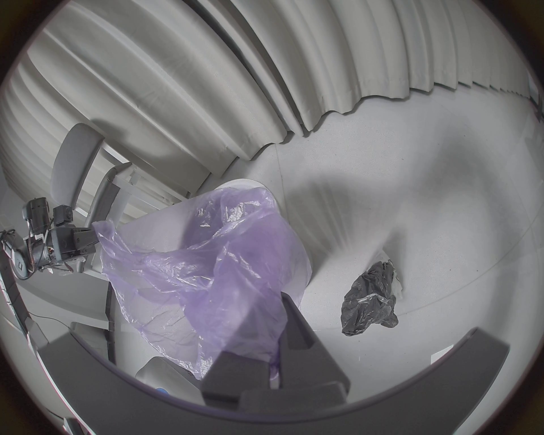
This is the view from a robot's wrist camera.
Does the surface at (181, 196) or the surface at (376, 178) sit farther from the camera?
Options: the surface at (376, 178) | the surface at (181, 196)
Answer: the surface at (181, 196)
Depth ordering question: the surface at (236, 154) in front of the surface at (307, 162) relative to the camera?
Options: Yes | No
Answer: No
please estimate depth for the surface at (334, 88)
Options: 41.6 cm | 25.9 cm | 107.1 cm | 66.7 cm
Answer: 41.6 cm
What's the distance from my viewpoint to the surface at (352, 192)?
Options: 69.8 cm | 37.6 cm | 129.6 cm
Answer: 37.6 cm
